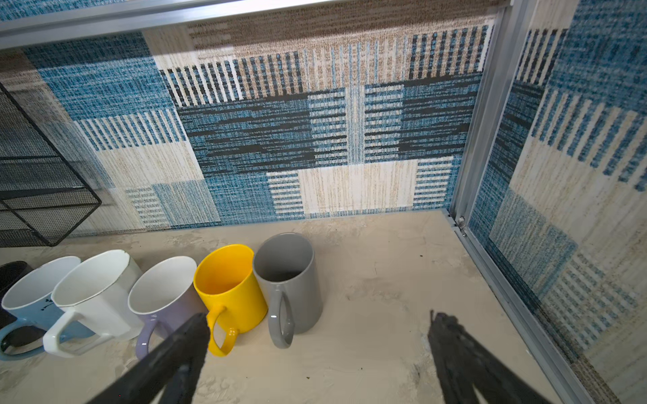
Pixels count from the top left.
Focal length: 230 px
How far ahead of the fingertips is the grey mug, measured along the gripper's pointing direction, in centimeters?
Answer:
13.1 cm
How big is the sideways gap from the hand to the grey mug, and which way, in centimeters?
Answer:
Left by 3.1 cm
